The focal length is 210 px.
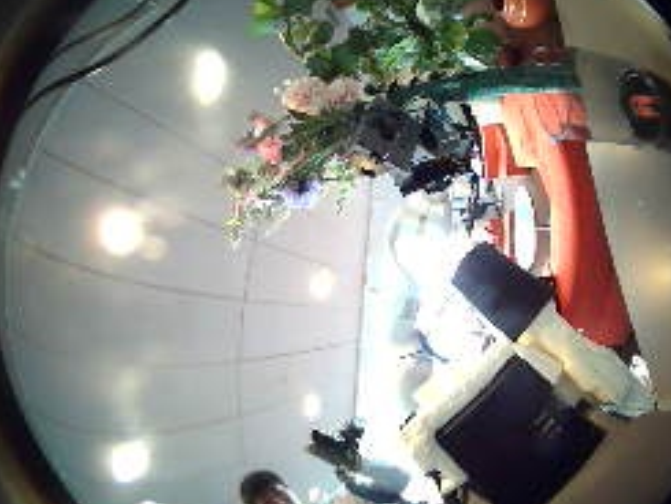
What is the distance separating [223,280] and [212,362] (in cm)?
71.2

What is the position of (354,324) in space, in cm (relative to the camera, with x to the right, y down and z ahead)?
(33.6, 136.4, 375.1)

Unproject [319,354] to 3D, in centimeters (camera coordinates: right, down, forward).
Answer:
(-26.6, 145.1, 277.0)

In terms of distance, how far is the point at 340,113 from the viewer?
0.27 meters

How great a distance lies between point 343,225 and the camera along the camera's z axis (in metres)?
3.61

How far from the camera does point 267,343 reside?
2043mm

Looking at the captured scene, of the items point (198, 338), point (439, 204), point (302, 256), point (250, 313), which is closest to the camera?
point (439, 204)

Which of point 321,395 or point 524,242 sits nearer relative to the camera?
point 524,242

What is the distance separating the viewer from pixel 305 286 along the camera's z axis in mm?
2662

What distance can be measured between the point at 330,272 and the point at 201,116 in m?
2.54

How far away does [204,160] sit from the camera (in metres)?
1.58

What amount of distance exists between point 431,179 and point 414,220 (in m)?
0.12

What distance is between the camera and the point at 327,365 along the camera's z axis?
9.492 feet

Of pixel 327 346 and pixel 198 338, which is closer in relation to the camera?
pixel 198 338

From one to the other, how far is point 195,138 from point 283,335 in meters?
2.15

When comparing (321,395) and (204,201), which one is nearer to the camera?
(204,201)

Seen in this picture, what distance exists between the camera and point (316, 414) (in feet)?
8.24

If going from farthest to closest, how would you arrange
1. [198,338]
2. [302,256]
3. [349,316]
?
[349,316] → [302,256] → [198,338]

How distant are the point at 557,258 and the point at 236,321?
2386 mm

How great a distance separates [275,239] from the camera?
2.28 meters

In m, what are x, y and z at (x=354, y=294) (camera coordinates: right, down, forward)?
(0.347, 0.794, 3.815)

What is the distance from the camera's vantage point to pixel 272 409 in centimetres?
192.8

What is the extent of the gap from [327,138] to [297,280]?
236.1 centimetres
